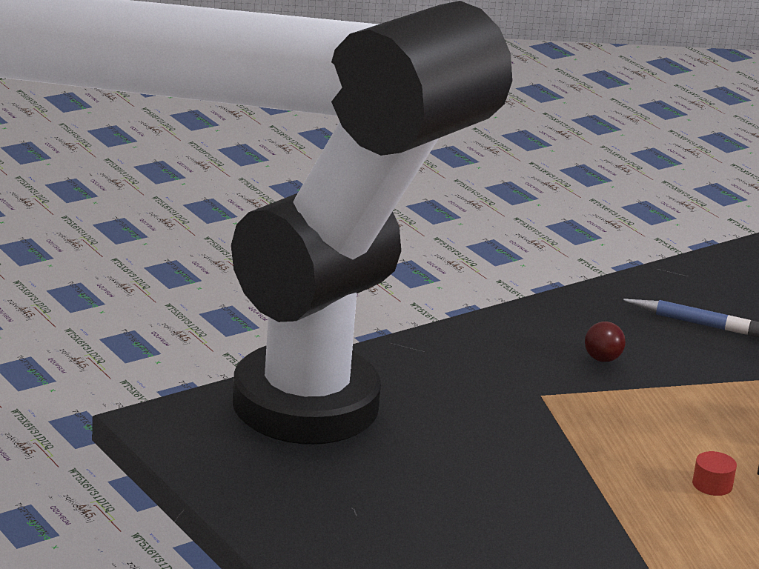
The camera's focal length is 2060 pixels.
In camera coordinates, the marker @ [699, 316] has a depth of 6.8 feet.
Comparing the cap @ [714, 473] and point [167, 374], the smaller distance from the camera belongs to the cap @ [714, 473].
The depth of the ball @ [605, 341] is 6.5 feet.
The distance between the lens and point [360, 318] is 11.2 feet.
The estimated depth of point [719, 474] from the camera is 5.9 feet.
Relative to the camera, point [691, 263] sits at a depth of 7.3 feet.
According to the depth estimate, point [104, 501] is 9.4 feet from the camera.
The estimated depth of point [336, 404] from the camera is 6.0 feet.
